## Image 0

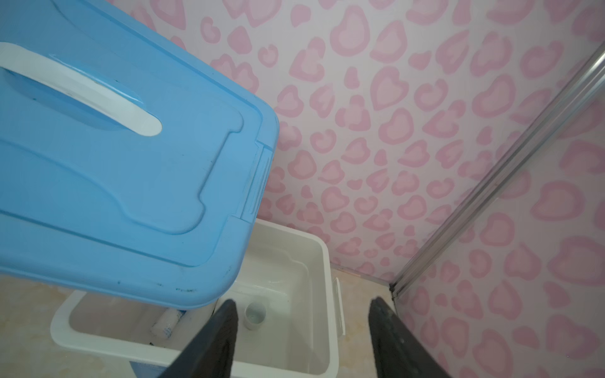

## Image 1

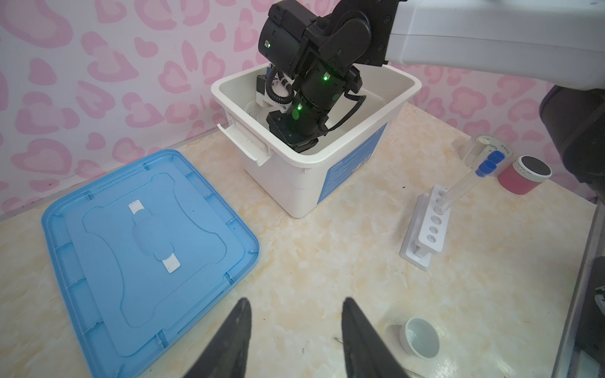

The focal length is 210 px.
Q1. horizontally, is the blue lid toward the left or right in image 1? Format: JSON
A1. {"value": "left"}

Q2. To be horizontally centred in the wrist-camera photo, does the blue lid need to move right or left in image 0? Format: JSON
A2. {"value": "right"}

